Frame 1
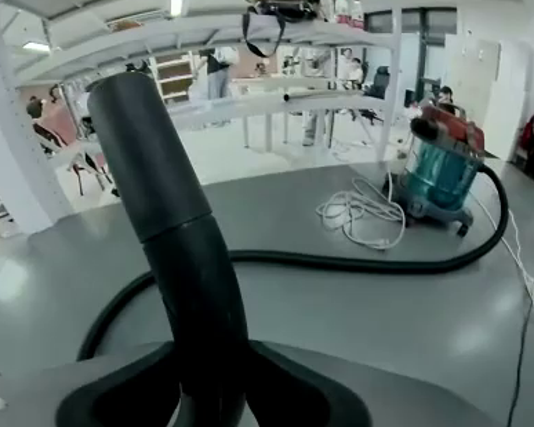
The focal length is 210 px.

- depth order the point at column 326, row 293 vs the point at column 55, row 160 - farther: the point at column 55, row 160
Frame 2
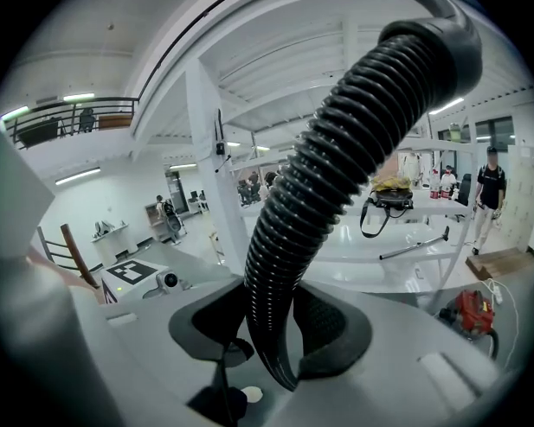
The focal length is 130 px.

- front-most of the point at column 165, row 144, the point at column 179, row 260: the point at column 179, row 260
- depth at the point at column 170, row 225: 3001 millimeters
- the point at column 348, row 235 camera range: 1165 millimeters
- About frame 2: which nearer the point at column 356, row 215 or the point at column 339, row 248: the point at column 356, row 215
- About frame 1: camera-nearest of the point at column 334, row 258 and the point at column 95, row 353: the point at column 95, row 353
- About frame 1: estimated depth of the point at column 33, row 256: 530 millimeters
